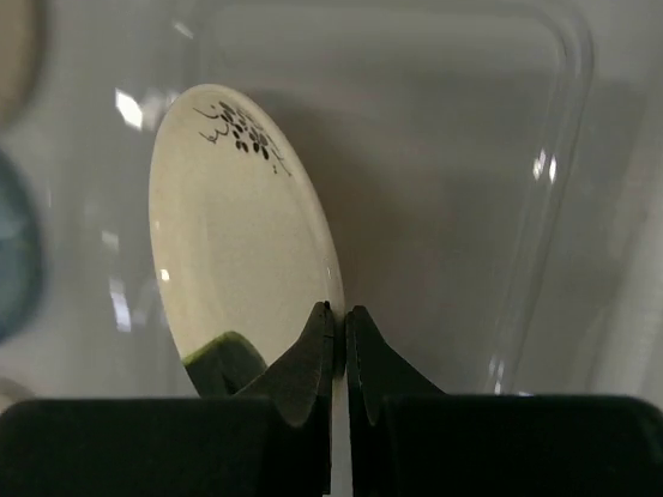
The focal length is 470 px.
Prompt: What's the straight distance from the cream plate at (240,241) over to the plastic bin at (534,97)? In cm, please. Digits only.
Response: 13.1

Prompt: Could you work out the distance between the point at (138,11) and the point at (13,49)? In cm, please. Digits only.
Response: 10.9

Prompt: Camera-to-cream plate at (240,241) range? In cm, please. Digits only.
Response: 20.8

